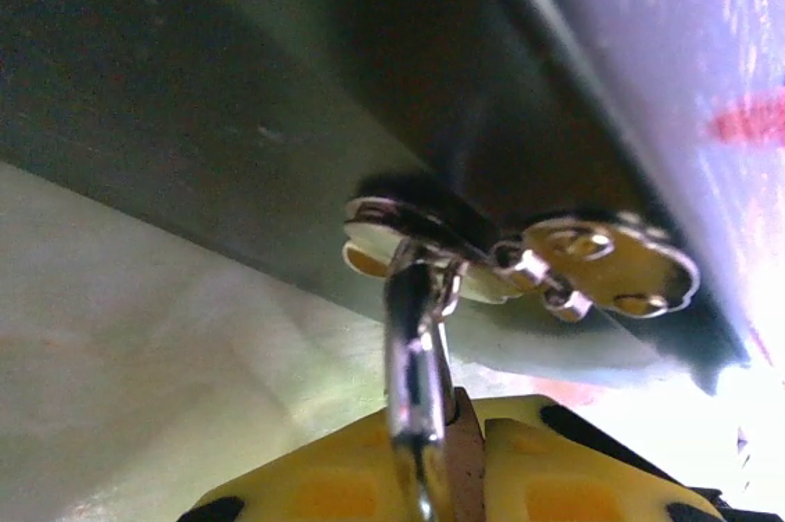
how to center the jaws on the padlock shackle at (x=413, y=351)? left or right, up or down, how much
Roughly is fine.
left: 0 cm, up: 3 cm

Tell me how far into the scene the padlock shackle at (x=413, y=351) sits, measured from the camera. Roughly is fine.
~7 cm

